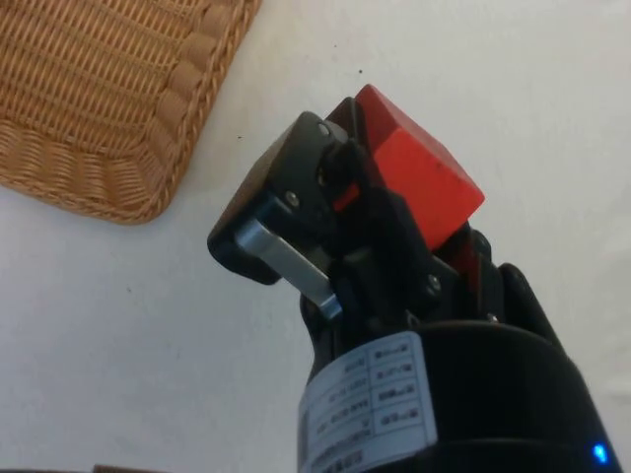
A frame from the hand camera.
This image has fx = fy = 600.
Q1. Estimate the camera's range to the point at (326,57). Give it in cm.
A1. The depth is 49.9 centimeters.

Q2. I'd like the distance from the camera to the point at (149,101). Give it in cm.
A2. 47.7 centimeters.

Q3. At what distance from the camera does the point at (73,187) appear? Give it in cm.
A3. Approximately 46.4 centimeters.

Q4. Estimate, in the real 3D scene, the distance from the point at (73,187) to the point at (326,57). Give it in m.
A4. Looks like 0.228 meters.

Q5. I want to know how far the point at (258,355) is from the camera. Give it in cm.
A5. Approximately 62.0 centimeters.

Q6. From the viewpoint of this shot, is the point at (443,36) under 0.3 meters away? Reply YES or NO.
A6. NO

